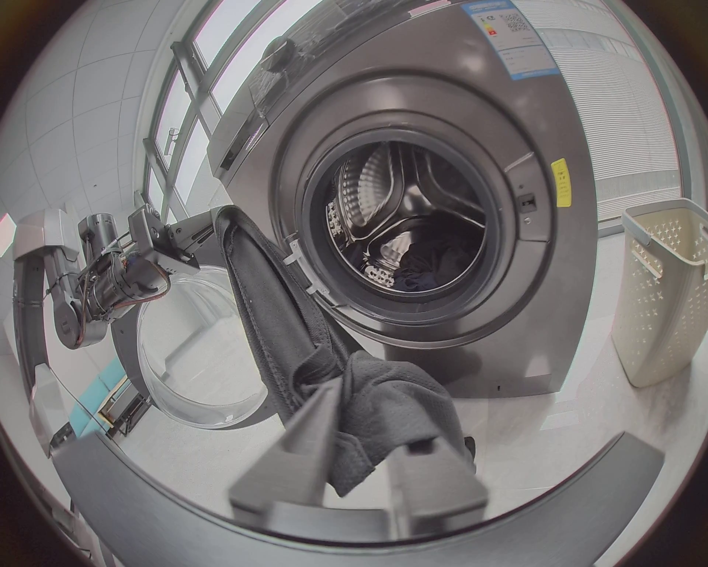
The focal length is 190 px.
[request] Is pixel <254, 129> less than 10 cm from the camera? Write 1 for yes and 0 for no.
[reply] 0
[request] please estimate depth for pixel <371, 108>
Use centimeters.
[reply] Approximately 18.3 cm.
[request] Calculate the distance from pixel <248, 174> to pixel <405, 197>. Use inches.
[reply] Around 15.2 in.
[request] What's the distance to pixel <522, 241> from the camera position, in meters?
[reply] Estimated at 0.192 m.
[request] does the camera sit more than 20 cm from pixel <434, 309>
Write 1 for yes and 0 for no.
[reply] 1
